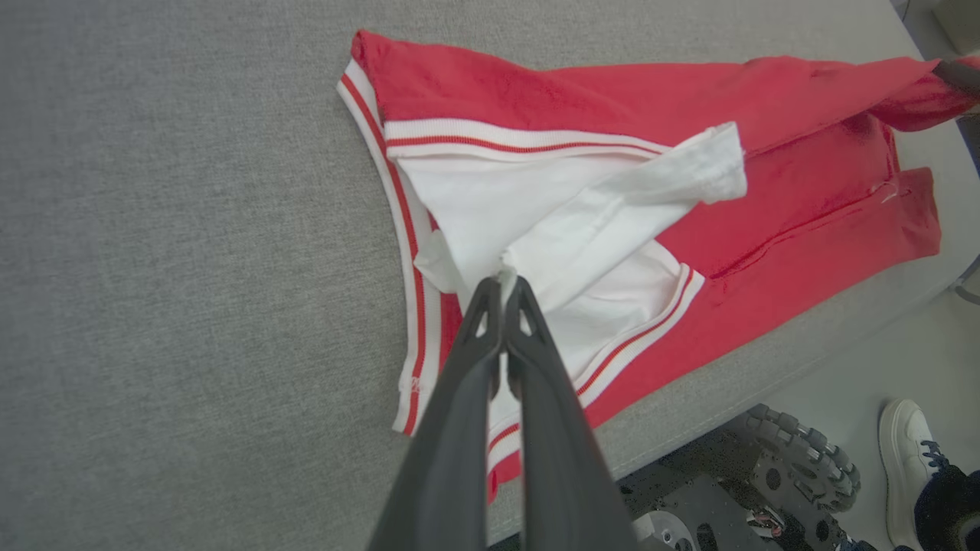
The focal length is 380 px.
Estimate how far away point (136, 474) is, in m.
0.130
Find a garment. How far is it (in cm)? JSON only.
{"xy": [471, 121], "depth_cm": 17.3}
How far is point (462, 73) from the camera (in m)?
0.178
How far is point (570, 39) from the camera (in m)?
0.218
